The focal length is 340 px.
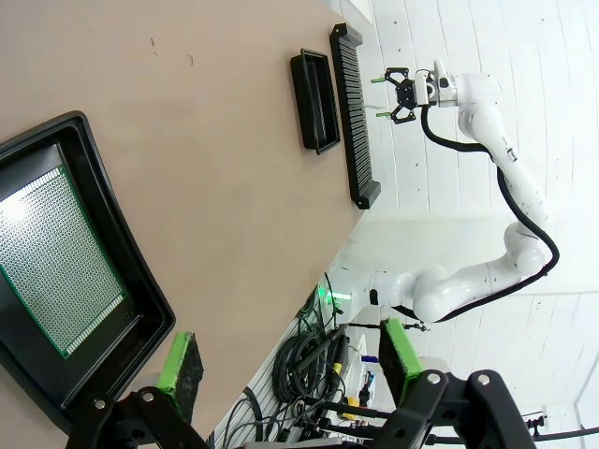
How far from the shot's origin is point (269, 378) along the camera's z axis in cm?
76.0

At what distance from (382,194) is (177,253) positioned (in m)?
1.89

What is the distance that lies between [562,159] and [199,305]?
7.191 ft

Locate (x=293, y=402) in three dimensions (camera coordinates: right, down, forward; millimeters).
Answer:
(-14, 453, 804)

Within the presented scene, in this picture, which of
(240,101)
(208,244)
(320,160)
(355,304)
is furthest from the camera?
(355,304)

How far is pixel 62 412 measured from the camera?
0.551ft

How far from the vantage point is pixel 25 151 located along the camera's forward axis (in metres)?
0.16

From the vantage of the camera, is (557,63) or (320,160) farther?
(557,63)

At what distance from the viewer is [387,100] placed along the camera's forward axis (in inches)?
74.20

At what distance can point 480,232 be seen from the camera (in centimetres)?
181.9

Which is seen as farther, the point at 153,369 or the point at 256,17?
the point at 256,17

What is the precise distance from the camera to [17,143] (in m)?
0.15

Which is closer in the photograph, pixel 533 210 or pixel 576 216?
pixel 533 210

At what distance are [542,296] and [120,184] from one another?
2.54 metres

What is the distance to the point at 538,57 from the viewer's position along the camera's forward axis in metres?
1.44

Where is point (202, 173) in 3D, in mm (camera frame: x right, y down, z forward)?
(-101, -58, 343)

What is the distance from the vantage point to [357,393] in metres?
1.11

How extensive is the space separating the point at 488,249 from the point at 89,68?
208.2 cm

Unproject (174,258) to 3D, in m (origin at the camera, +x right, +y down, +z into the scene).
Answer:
(-0.118, 0.028, 0.306)

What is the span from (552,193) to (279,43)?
201.7 cm

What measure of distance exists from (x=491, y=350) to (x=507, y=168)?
2.12 m

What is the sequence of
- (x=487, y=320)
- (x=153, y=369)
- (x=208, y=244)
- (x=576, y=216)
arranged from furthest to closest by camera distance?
(x=487, y=320) → (x=576, y=216) → (x=208, y=244) → (x=153, y=369)

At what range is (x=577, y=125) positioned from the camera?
1.47 metres
